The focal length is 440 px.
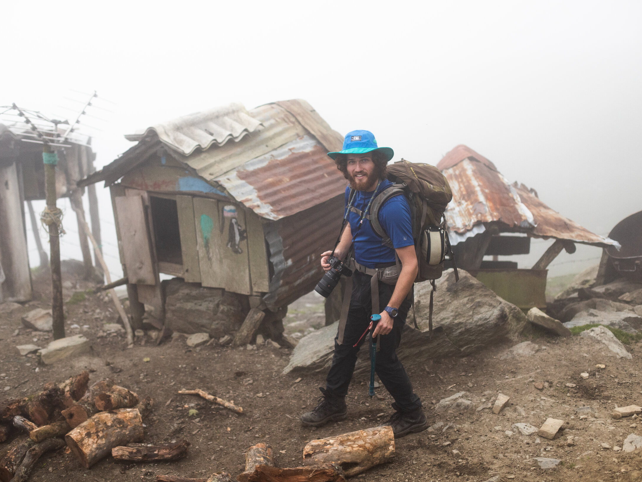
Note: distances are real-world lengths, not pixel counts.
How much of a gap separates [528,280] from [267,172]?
4493 mm

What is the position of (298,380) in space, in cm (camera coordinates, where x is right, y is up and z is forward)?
(-27, -165, 518)

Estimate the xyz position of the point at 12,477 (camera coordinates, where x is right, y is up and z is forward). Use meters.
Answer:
(-2.46, -1.89, 3.48)

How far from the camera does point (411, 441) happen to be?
352 centimetres

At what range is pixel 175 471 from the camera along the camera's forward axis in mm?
3540

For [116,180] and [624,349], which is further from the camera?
[116,180]

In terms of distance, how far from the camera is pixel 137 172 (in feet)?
23.7

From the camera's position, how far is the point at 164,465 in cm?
364

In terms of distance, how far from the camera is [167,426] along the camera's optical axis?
14.5ft

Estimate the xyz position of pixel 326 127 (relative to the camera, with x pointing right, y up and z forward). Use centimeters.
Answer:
(10, 223, 852)

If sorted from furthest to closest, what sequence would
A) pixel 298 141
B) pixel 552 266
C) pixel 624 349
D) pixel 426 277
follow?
1. pixel 552 266
2. pixel 298 141
3. pixel 624 349
4. pixel 426 277

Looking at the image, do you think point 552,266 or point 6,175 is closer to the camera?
point 6,175

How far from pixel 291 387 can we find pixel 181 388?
1.34 metres

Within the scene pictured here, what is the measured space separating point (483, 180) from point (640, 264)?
2.83 metres

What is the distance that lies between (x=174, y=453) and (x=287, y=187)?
12.6ft

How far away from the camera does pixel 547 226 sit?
23.4ft

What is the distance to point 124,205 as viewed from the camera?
7379 millimetres

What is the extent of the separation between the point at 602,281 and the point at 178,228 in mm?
7846

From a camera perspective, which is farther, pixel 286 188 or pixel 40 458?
pixel 286 188

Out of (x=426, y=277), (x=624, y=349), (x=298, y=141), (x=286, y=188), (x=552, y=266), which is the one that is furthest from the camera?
(x=552, y=266)

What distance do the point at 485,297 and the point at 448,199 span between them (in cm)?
221

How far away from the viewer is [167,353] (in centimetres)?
643

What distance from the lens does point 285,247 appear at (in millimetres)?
6276
